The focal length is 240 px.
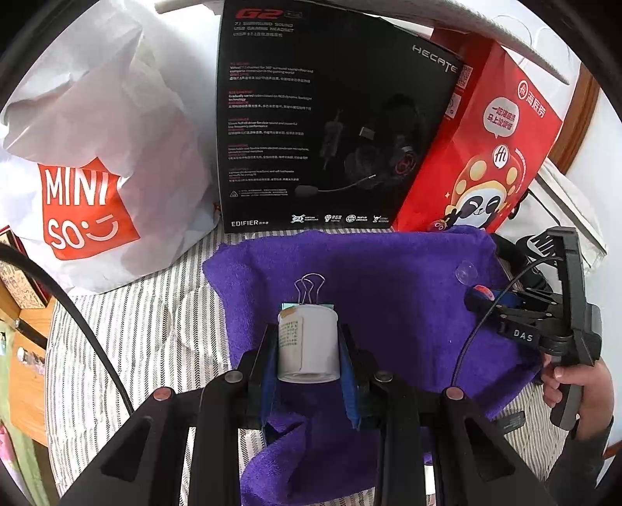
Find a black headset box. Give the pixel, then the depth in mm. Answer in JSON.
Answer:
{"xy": [323, 124], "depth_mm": 171}

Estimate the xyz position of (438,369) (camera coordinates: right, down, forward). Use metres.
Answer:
(0.127, 0.096, 0.191)

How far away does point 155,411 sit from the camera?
0.052 meters

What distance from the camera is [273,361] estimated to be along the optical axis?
0.305 feet

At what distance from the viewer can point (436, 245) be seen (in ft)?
0.844

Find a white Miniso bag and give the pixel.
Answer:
(89, 175)

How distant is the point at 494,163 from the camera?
0.203m

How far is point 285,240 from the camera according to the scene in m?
0.211

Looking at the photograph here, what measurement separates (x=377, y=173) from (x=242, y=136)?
0.449 ft

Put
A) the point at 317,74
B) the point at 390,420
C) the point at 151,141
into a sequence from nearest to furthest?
the point at 390,420, the point at 151,141, the point at 317,74

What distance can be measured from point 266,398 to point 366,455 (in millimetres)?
134

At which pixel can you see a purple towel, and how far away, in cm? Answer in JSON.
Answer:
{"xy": [389, 280], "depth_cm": 24.2}

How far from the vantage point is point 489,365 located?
197 millimetres

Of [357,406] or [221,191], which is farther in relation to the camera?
[221,191]

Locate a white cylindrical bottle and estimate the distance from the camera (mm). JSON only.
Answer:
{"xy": [307, 343], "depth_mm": 96}

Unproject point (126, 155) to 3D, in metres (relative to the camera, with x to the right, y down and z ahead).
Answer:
(-0.093, -0.060, 0.086)

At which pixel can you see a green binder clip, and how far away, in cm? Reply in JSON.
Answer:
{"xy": [309, 288], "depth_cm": 22.1}

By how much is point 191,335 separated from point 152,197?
11.8 cm

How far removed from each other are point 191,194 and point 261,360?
16.4 cm

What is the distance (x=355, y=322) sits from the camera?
0.209 m

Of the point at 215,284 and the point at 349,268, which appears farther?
the point at 349,268

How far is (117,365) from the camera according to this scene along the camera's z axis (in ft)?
0.492
